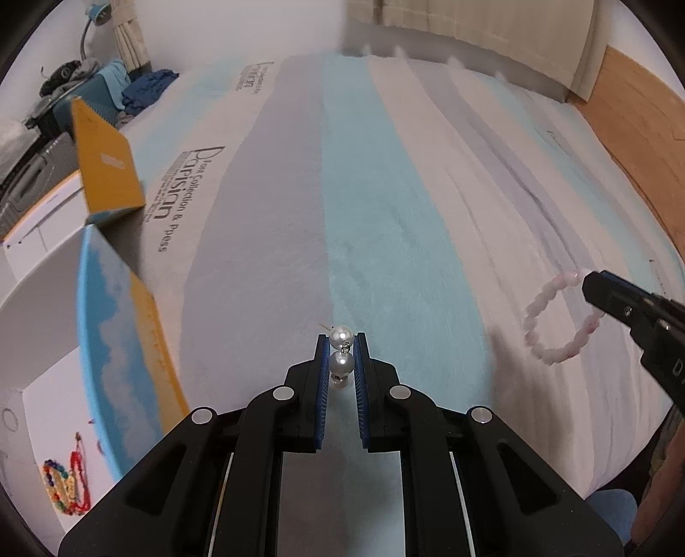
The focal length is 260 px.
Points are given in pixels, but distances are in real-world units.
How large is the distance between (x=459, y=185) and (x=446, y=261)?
0.525 feet

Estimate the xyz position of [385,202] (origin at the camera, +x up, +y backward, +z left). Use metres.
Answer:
(0.097, -0.314, -0.055)

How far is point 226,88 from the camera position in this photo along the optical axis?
59.2 cm

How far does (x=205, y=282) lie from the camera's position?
0.242m

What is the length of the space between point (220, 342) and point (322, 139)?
35.9cm

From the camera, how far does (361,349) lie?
0.350 ft

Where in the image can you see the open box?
(46, 325)

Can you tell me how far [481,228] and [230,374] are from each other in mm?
325

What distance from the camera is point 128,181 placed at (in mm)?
246

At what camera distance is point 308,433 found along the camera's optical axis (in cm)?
6.3

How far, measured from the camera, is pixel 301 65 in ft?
2.137

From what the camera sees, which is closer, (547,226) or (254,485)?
(254,485)

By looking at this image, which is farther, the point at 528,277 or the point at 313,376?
the point at 528,277

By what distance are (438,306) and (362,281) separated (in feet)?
0.249

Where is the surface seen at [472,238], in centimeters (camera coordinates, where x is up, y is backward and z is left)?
(5.2, -28.8, -15.9)

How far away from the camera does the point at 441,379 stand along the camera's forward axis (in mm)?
201

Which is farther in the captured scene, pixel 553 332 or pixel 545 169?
pixel 545 169

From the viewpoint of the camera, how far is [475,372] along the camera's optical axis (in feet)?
0.667
